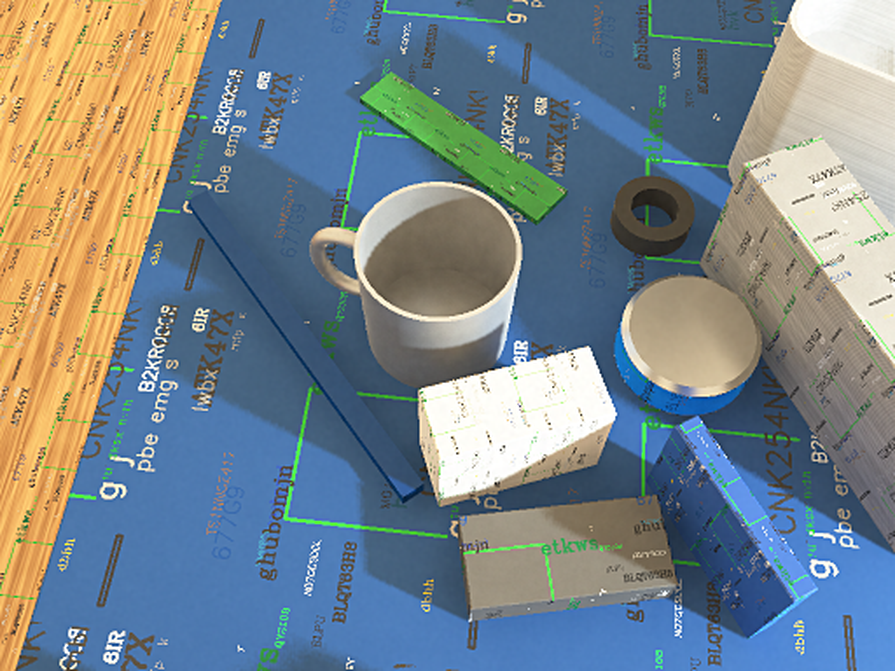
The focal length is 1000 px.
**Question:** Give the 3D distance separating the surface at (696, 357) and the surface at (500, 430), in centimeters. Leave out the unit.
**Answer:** 14.3

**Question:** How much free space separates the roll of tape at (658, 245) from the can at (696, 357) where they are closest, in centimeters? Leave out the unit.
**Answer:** 3.4

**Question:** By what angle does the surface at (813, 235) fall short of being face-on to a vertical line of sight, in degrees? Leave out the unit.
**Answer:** 0

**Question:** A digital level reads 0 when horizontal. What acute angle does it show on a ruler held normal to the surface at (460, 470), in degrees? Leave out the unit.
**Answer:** 0

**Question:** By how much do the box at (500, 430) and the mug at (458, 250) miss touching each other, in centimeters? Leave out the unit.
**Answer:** 2.6

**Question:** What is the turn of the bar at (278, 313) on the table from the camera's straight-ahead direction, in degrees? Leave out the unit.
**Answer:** 37

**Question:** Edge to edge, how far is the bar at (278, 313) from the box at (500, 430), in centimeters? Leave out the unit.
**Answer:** 0.6

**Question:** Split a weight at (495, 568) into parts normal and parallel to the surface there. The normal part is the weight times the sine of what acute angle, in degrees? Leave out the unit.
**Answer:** 90

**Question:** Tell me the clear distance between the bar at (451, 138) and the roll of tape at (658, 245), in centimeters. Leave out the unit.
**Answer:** 3.3

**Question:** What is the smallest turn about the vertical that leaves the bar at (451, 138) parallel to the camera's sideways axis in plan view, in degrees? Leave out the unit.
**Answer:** 41

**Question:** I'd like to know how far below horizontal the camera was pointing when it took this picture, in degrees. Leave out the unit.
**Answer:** 61

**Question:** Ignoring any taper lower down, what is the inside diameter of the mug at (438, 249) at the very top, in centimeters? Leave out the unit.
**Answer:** 8.9

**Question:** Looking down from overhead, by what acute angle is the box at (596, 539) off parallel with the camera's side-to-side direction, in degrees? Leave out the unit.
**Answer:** 7

